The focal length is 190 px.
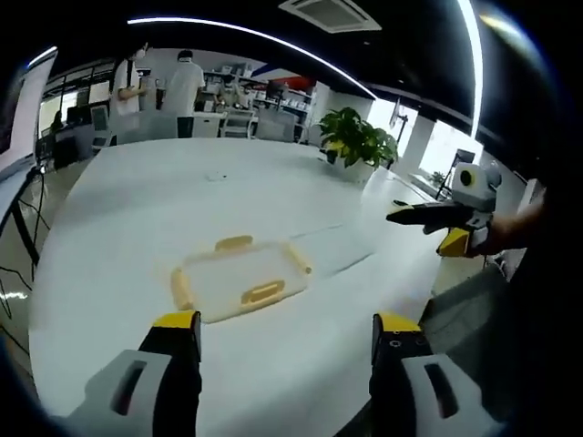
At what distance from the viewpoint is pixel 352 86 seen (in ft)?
16.958

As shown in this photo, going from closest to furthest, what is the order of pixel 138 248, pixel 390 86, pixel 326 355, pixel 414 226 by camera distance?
pixel 326 355, pixel 138 248, pixel 414 226, pixel 390 86

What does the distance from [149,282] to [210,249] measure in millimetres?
114

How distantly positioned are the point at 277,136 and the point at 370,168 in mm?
1926

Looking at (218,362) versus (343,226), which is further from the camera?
(343,226)

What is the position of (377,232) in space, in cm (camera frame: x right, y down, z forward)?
(25.0, 1.9, 49.8)

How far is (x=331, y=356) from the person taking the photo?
0.635 feet

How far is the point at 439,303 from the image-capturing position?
0.937ft

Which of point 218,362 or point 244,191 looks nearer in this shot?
point 218,362

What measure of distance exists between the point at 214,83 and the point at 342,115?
17.312ft

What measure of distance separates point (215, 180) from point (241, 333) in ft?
1.391

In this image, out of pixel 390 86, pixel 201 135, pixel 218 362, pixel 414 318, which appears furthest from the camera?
pixel 390 86

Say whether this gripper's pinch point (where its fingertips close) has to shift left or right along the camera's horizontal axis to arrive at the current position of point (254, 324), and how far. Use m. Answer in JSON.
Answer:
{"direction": "left", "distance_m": 0.038}

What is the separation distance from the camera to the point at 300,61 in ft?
13.923

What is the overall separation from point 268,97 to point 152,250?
4990 millimetres

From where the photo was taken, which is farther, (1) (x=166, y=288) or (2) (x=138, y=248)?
(2) (x=138, y=248)

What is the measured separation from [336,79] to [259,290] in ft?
23.537

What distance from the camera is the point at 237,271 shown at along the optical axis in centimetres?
27.1

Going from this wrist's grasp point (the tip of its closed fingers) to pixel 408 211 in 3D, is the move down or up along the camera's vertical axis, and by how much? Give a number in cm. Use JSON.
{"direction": "up", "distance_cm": 7.1}

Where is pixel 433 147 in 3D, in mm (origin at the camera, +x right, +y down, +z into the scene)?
(4199, -2281, 4054)

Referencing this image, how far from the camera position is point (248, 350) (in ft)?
0.591

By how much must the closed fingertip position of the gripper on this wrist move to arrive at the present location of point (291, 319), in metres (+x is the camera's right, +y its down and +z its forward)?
(0.007, 0.070, 0.105)

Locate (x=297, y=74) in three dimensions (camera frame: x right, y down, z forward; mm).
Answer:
(308, -4925, 4838)

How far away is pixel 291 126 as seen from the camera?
8.445 ft

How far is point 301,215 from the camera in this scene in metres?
0.459

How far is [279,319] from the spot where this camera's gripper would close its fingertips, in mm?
122

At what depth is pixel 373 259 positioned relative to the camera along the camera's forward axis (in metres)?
0.384
